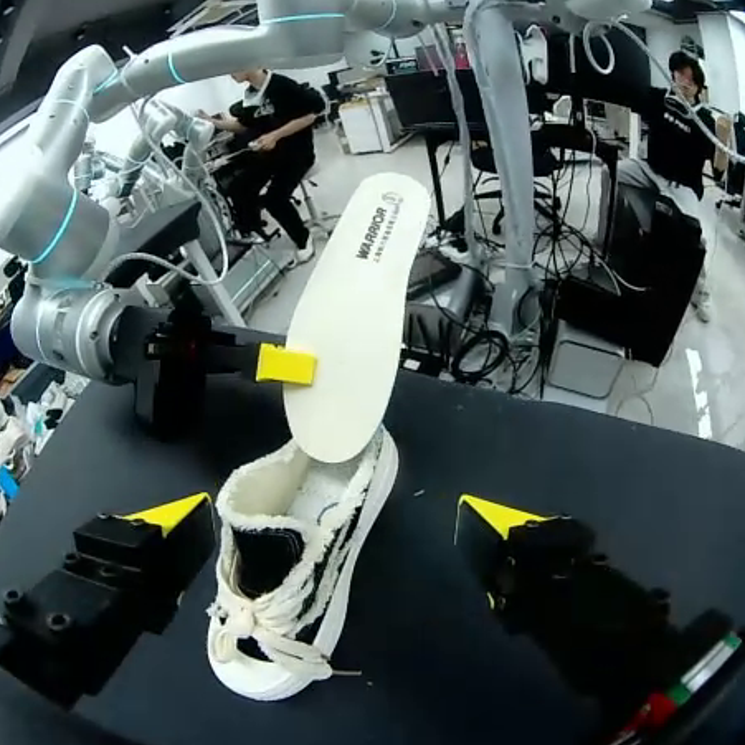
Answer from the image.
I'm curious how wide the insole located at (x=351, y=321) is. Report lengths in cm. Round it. about 8 centimeters
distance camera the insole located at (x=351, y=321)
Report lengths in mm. about 243 millimeters
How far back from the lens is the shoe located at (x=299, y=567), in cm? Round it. about 18 centimeters
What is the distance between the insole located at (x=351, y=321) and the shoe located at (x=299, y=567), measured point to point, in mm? about 165 millimeters
